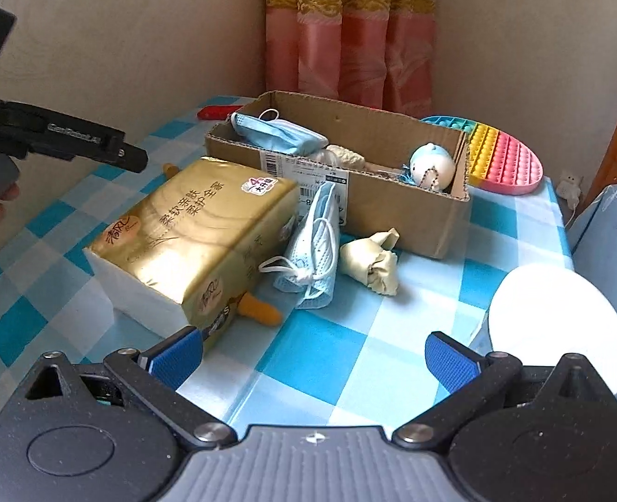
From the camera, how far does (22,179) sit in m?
0.279

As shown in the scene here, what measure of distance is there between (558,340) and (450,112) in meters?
1.041

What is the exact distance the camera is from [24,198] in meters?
0.288

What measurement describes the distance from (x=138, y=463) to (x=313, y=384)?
15.7 centimetres

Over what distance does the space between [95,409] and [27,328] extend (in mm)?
230

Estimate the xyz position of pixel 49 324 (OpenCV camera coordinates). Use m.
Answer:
(-0.203, 0.057, 0.210)

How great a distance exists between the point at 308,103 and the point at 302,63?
0.757ft

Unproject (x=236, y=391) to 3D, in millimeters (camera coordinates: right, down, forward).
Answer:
(-43, 82, 189)

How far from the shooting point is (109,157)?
0.183 m

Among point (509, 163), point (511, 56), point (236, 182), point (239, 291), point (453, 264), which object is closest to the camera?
point (239, 291)

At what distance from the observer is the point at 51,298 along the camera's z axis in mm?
229

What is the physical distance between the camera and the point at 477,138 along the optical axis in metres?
0.437

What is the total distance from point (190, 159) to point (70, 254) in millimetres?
180

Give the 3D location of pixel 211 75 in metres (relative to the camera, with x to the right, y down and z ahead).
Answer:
(-0.165, -0.294, 0.514)

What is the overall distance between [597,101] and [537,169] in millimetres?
745

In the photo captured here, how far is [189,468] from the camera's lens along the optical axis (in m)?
0.050

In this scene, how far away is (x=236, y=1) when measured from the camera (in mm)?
480

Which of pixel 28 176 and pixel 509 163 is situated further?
pixel 509 163

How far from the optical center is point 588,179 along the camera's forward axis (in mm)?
870

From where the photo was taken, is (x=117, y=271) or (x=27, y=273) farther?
(x=27, y=273)

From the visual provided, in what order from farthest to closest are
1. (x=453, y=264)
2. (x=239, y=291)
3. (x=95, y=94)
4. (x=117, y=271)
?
(x=95, y=94) > (x=453, y=264) > (x=239, y=291) > (x=117, y=271)

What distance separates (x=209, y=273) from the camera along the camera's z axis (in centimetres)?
18.1

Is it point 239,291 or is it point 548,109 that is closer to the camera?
point 239,291
